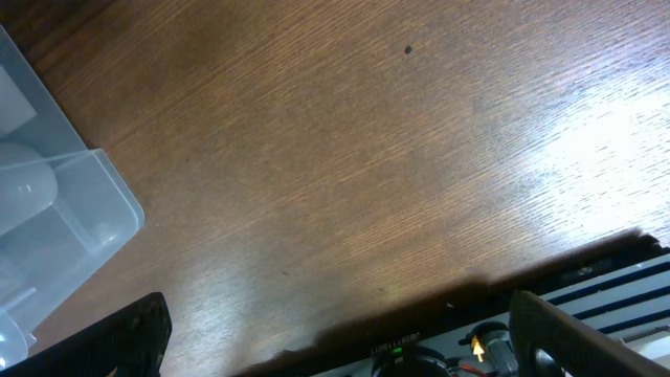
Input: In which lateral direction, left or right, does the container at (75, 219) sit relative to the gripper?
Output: Left
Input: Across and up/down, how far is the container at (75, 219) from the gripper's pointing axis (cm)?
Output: Left: 22.7 centimeters; down: 7.8 centimeters
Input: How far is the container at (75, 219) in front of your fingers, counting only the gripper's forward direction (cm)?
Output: 18.4 centimeters
